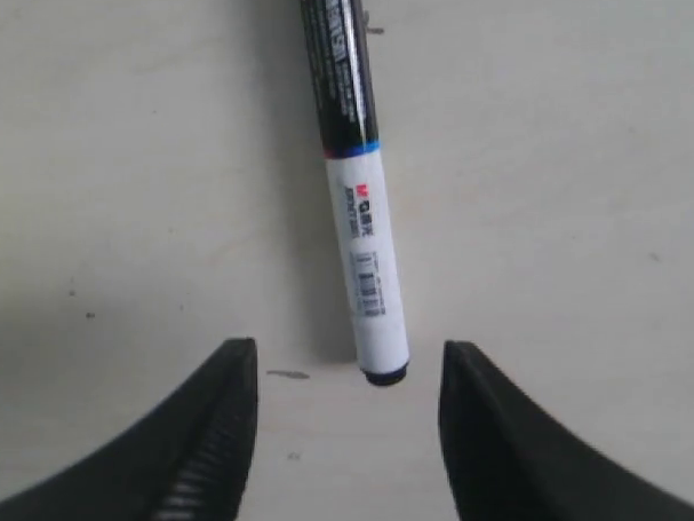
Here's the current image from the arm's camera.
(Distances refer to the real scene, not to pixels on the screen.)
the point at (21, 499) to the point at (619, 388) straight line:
0.17 m.
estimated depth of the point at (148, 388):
0.19 m.
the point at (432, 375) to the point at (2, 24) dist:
0.16 m.
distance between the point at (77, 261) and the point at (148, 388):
0.05 m.
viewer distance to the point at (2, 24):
0.14 m.
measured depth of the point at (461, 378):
0.10 m.
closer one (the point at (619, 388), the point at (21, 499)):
The point at (21, 499).
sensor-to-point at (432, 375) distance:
0.18 m.
